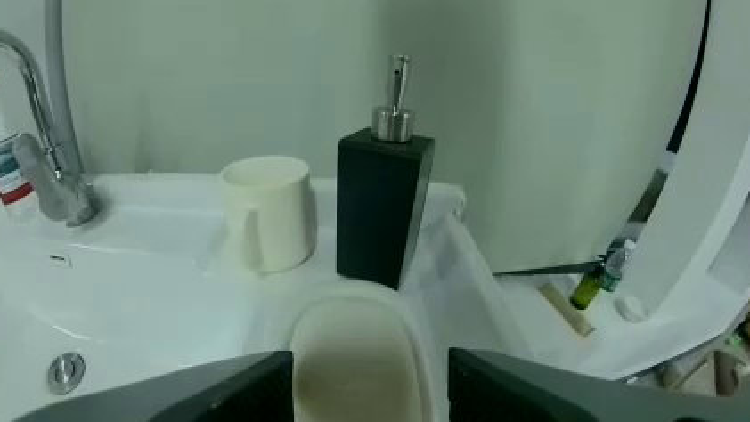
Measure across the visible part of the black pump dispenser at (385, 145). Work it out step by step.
Actual size ≈ 19.0 cm
Opposite edges: (364, 278), (401, 55)
Size in the image = √((401 − 364)² + (278 − 55)²) = 226 px
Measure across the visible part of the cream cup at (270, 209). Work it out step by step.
Actual size ≈ 12.1 cm
Opposite edges: (262, 157), (280, 272)
Size in the image = √((280 − 262)² + (272 − 157)²) = 116 px
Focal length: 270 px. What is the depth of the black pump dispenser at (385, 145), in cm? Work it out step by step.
Depth = focal length × actual size ÷ size in the image = 270 × 19.0 ÷ 226 = 22.7 cm
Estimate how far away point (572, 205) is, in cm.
64.6
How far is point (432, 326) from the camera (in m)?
0.224
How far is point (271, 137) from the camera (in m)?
0.490
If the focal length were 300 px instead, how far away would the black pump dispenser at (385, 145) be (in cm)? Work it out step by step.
Depth = focal length × actual size ÷ size in the image = 300 × 19.0 ÷ 226 = 25.2 cm
